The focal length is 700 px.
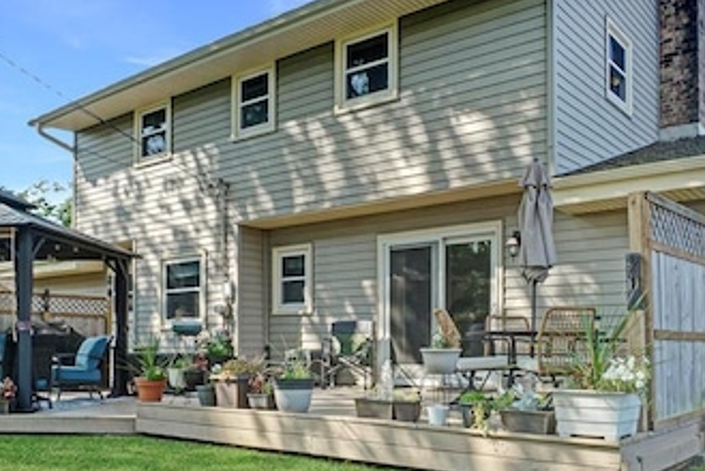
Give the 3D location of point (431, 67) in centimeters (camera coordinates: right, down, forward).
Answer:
(97, -203, 893)

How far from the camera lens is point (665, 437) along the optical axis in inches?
179

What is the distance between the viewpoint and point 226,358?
7.61m

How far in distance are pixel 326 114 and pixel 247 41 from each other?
155cm

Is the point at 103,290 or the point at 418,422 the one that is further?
the point at 103,290

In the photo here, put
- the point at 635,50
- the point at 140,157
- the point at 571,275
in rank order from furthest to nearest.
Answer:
the point at 140,157 > the point at 635,50 > the point at 571,275

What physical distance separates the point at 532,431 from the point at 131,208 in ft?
32.4

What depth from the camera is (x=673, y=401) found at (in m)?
5.03

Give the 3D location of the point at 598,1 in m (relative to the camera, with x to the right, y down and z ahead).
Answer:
(3.01, -2.82, 8.99)

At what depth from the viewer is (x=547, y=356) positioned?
7011 millimetres

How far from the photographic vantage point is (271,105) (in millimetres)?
10636

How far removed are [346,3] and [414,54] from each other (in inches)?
41.1

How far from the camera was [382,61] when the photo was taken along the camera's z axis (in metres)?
9.48

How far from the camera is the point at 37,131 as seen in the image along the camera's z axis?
13.6 meters

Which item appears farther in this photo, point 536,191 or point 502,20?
point 502,20

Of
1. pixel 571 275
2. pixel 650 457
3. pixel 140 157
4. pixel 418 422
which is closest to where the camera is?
pixel 650 457

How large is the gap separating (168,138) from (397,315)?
209 inches

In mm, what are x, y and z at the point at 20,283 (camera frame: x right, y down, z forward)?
(-3494, 519, 7323)

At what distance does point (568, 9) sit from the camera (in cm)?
827

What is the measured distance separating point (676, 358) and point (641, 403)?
0.92 m

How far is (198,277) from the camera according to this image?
11.5 metres

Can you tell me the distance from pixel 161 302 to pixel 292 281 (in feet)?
8.65

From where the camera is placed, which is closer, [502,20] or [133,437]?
[133,437]
